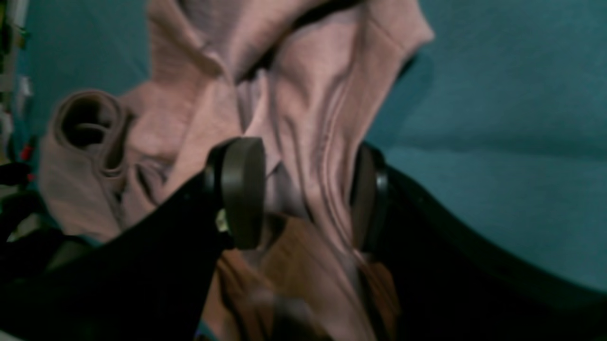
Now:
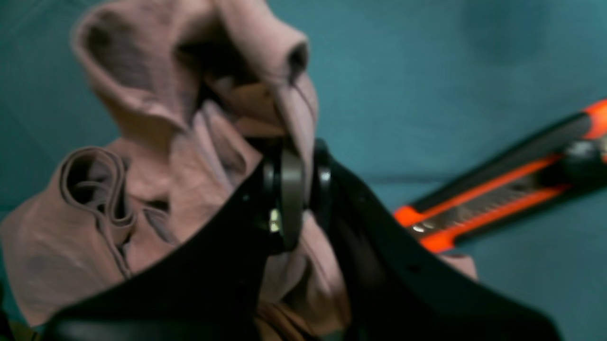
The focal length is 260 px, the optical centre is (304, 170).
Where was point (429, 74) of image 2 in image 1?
out of view
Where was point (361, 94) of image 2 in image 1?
out of view
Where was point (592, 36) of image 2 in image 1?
out of view
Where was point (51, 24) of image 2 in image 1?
out of view
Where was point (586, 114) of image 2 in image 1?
out of view
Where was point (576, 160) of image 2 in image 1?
out of view
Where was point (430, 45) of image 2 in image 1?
out of view
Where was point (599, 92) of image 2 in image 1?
out of view
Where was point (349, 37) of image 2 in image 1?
out of view
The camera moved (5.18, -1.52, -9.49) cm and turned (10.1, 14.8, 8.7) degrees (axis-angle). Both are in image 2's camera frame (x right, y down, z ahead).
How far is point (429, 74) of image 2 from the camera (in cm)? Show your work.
Same point in image 1: out of view, so can't triangulate
Estimated depth ≈ 14.8 cm
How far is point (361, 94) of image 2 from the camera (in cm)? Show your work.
Same point in image 1: out of view, so can't triangulate
Estimated depth ≈ 16.1 cm
